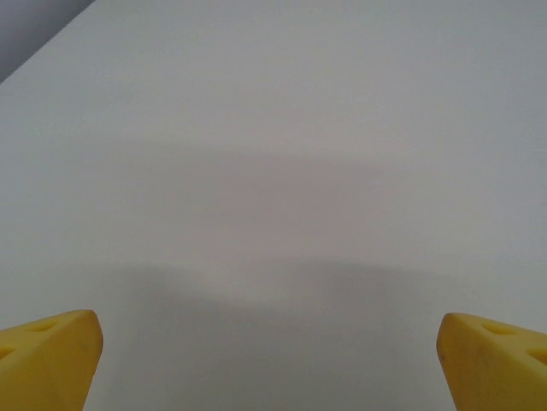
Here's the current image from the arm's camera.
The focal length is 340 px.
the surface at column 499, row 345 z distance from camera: 72 mm.
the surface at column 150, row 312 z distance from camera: 152 mm.
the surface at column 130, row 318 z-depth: 151 mm.
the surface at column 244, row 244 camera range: 173 mm.
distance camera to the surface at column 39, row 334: 76 mm.
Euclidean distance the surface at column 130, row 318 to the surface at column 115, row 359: 18 mm.
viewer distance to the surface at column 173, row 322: 150 mm.
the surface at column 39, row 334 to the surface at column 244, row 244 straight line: 105 mm.
